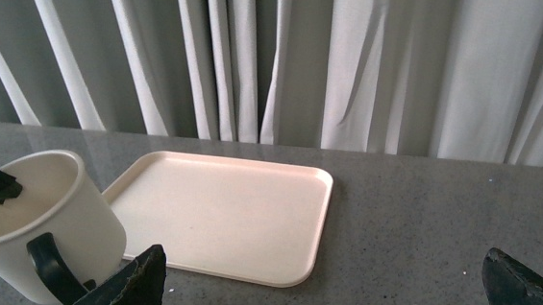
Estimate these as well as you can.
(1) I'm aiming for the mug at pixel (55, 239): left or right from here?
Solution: Left.
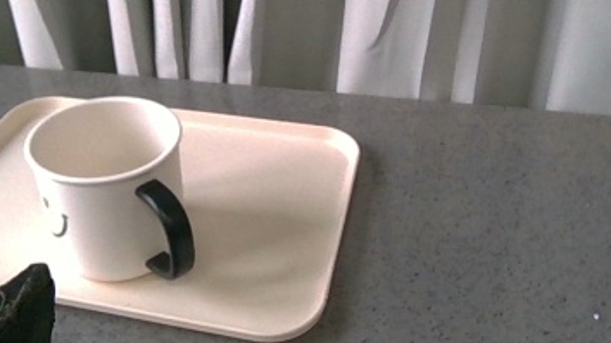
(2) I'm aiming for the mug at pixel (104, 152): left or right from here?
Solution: Left.
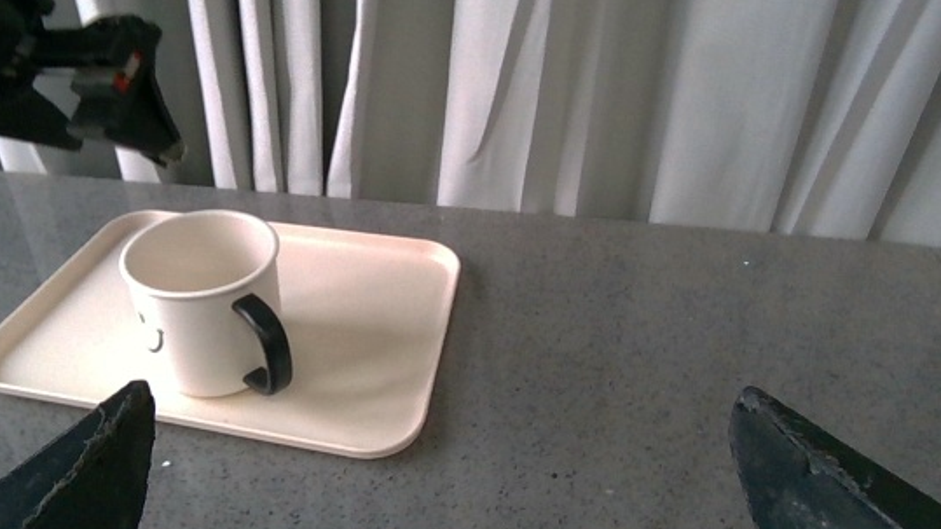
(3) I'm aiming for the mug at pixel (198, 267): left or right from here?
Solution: Left.
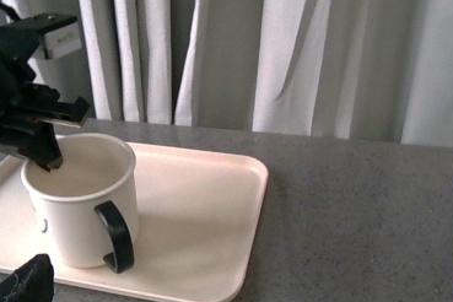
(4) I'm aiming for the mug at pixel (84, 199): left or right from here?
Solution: Left.
